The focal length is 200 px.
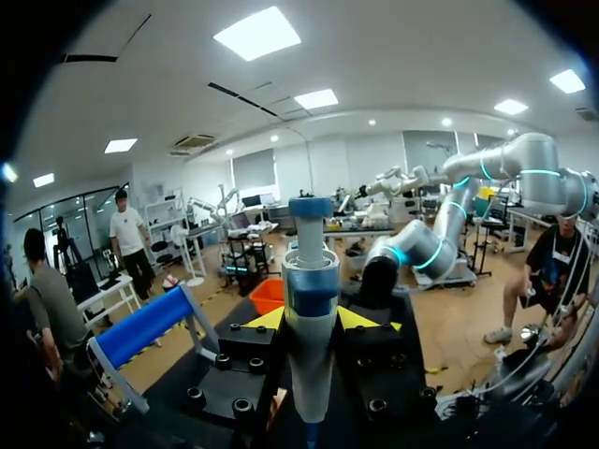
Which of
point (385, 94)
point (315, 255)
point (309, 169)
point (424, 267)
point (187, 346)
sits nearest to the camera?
point (315, 255)

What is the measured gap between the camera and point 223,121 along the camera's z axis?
2.837 m

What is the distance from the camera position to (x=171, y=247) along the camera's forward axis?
3.668 metres

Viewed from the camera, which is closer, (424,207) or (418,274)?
(418,274)

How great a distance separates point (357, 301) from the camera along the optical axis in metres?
0.382

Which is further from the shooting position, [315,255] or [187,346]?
[187,346]

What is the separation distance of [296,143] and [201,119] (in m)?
3.022

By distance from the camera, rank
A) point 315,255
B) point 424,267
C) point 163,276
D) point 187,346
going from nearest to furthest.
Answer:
point 315,255, point 424,267, point 187,346, point 163,276

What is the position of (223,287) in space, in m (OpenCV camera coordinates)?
(-1.218, 0.756, 2.558)

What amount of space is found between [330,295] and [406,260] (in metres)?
0.474

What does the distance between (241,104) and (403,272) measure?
3.339m

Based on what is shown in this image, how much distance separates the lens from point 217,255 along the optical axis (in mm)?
4036

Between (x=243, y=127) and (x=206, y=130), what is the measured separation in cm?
78.2

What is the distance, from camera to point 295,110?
3.060 m

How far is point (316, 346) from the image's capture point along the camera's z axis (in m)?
0.084

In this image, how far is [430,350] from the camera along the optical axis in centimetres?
109.1

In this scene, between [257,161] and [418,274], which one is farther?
[257,161]

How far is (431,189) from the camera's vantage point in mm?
4316

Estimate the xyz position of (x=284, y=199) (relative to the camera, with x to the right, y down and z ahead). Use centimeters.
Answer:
(-72.5, -98.8, 560.4)

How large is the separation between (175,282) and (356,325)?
9.173 ft

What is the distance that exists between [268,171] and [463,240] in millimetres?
5119

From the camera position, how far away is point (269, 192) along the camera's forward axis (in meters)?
5.646

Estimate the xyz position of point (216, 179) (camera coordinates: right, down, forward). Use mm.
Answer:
(-2863, -1704, 5506)
